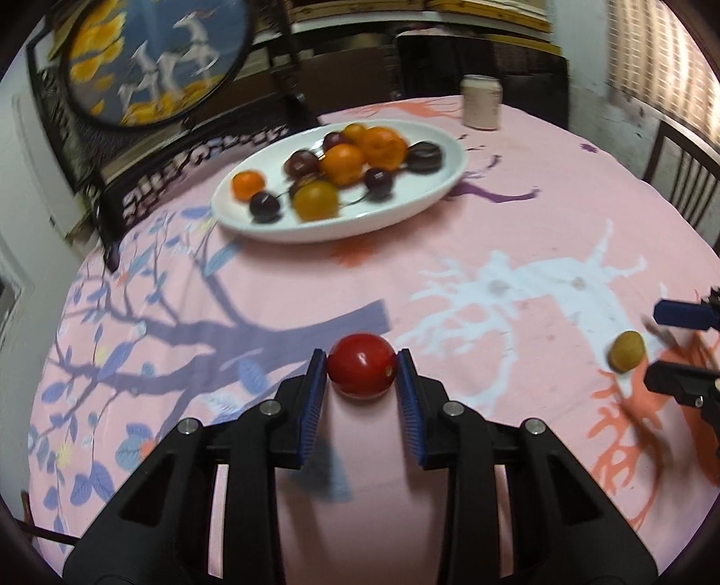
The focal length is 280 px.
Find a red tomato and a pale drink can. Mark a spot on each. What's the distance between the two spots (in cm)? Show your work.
Red tomato: at (362, 371), depth ≈ 10.8 cm
Pale drink can: at (482, 101), depth ≈ 32.5 cm
Offset across the image ≈ 36.6 cm
Depth offset = 32.5 - 10.8 = 21.7 cm
Straight-line distance = √(offset across the image² + depth offset²) = √(36.6² + 21.7²) = 42.5 cm
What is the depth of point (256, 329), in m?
0.166
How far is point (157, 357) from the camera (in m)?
0.159
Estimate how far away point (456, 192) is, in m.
0.239
